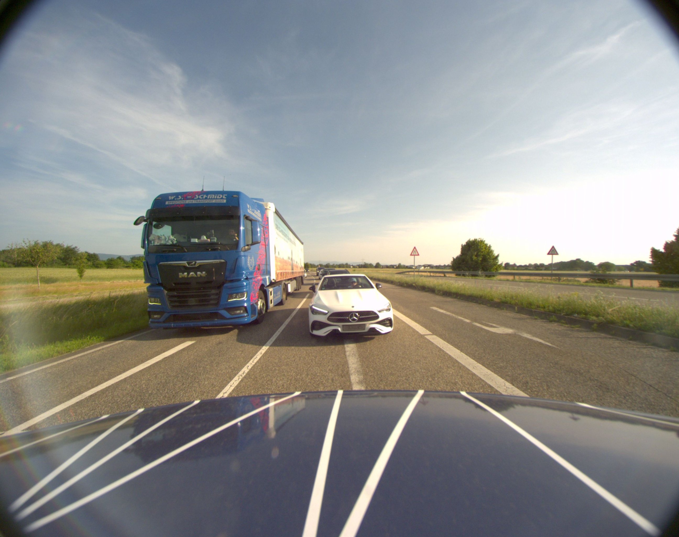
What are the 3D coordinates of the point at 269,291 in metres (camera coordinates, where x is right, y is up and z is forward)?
(-2.52, -0.73, 8.38)

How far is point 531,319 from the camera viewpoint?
6721 mm

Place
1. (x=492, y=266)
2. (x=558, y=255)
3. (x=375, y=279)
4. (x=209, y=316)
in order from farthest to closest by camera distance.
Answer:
(x=492, y=266), (x=375, y=279), (x=558, y=255), (x=209, y=316)

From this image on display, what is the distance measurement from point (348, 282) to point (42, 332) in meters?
8.64

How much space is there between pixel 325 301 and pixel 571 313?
21.6 ft

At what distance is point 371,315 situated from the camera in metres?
4.81

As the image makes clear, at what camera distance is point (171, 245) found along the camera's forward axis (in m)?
5.74

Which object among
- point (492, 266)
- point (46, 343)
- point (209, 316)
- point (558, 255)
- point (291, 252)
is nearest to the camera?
point (209, 316)

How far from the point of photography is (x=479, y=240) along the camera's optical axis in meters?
32.9

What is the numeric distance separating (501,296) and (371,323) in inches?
296

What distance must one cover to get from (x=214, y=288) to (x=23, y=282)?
46.3 m

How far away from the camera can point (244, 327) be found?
5.75 metres

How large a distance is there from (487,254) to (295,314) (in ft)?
103

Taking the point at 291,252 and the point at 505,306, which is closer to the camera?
the point at 505,306

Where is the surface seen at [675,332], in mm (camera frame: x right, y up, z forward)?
(6185, -1119, 4402)

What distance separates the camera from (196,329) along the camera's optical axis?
5.57 m

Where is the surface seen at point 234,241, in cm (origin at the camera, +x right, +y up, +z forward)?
(-283, 78, 635)

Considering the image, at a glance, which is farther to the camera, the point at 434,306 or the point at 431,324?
the point at 434,306

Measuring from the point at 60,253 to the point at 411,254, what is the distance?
98.6 feet

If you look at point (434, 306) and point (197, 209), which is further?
point (434, 306)

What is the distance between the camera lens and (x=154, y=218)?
18.7 feet

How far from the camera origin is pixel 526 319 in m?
6.95

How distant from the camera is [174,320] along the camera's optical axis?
5.55 m
